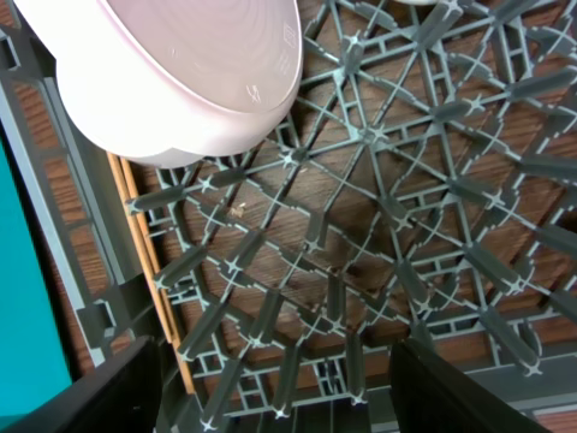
Looking at the image, does the white bowl at <183, 72> sit to the right of the end effector? (Y/N)
N

Looking at the image, does the grey dish rack at <376, 217> sit to the right of the end effector? (Y/N)
Y

From the tips of the fingers, how far forward along the approach axis is the grey dish rack at <376, 217>? I need it in metres.
0.21 m

As viewed from the wrist camera, by how much is the white bowl at <183, 72> above or below the gripper's line? I need it in metres.
0.06 m up

Estimate the distance between the camera and the white bowl at <183, 72>. I need it in metres.
0.16 m

